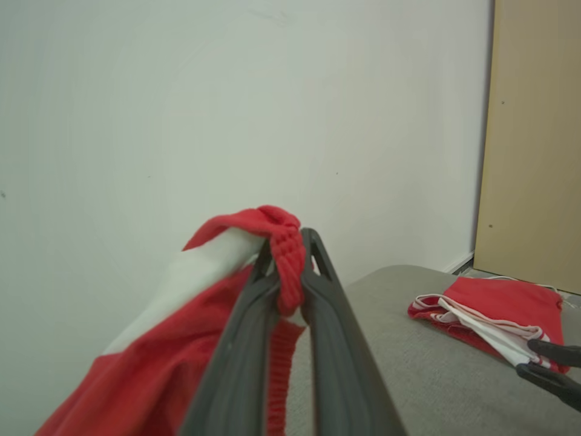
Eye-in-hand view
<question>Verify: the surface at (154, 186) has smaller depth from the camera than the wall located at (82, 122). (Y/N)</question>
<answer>N</answer>
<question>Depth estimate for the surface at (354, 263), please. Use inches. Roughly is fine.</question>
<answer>It's about 30 inches away.</answer>
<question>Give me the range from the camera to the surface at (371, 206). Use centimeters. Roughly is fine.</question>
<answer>About 78 centimeters from the camera.</answer>
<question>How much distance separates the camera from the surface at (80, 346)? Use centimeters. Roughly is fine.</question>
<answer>The surface at (80, 346) sits about 39 centimeters away.</answer>
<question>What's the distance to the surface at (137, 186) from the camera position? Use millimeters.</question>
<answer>423 millimeters from the camera.</answer>
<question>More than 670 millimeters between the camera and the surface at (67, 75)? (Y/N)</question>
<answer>N</answer>
